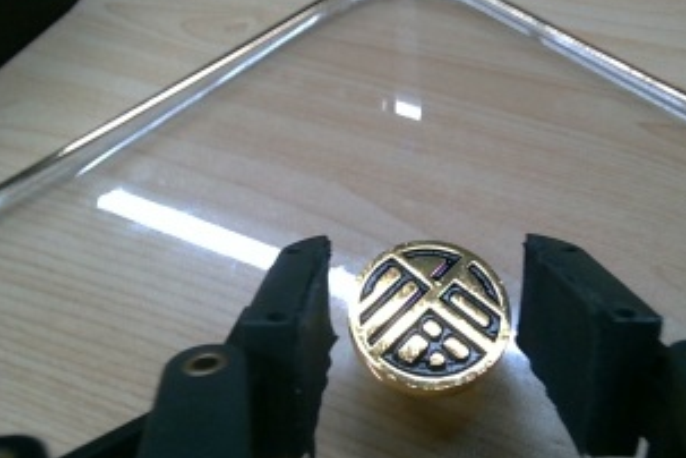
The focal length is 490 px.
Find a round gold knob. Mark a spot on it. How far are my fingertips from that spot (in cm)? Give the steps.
Where the fingertips would meet: at (423, 266), depth ≈ 11.2 cm
Round gold knob: at (429, 323), depth ≈ 8.9 cm
Forward = object depth - fingertip depth = 8.9 - 11.2 = -2.3 cm
Right of the fingertips ≈ -0.1 cm
Down from the fingertips ≈ 0.9 cm
Total distance = √(forward² + right² + down²) = √((-2.3)² + (-0.1)² + 0.9²) = 2.5 cm
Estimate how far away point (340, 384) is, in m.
0.121
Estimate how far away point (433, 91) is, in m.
0.177
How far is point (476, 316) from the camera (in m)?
0.088
